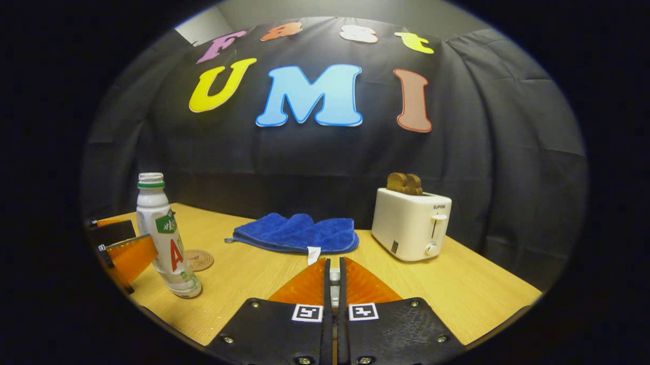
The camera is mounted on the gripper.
Operator: The point at [201, 273] and the point at [347, 263]: which one is nearer to the camera?
Robot: The point at [347, 263] is closer.
Operator: The point at [309, 211] and the point at [220, 293]: which one is nearer to the camera?
Robot: The point at [220, 293] is closer.
Operator: The point at [267, 262] and the point at [414, 171]: which one is nearer to the camera?
Robot: The point at [267, 262] is closer.
Operator: distance camera the point at [261, 67]
In cm, please.
Robot: Looks like 52.6 centimetres.
Operator: Any idea how far the point at [267, 262] is from the point at [201, 273], in cm?
Robot: Approximately 14.9 centimetres.
Operator: Find the distance between the point at [309, 211] and the point at [220, 293]. In cm, please.
Robot: 41.4 centimetres or so.
